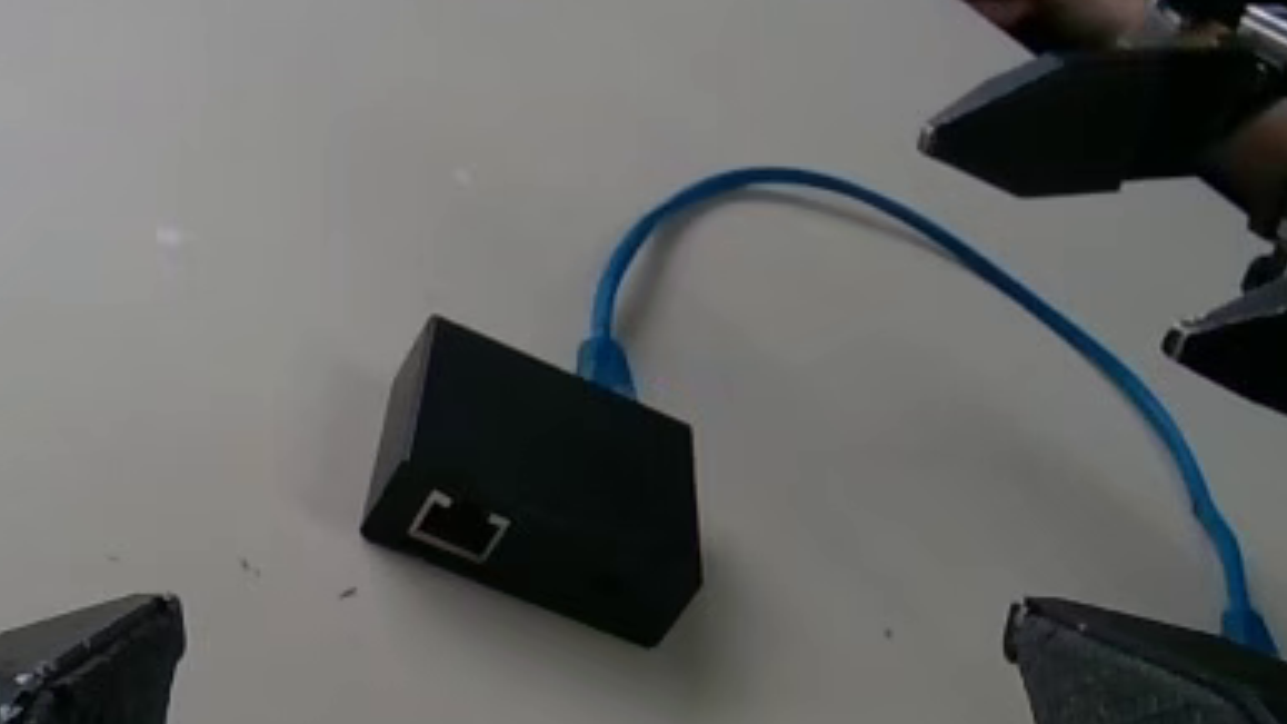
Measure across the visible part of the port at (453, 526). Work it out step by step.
Actual size ≈ 1.4 cm
Edge pixels: (419, 511), (499, 546)
Size in the image = sqrt((499 - 419)^2 + (546 - 511)^2) = 87 px
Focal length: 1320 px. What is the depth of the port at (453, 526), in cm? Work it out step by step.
Distance from the camera = focal length * actual size / size in the image = 1320 * 1.4 / 87 = 21.2 cm
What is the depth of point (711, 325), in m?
0.309
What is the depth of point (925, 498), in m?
0.299
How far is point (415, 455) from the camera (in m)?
0.207
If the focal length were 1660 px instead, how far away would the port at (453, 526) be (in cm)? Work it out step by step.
Distance from the camera = focal length * actual size / size in the image = 1660 * 1.4 / 87 = 26.7 cm
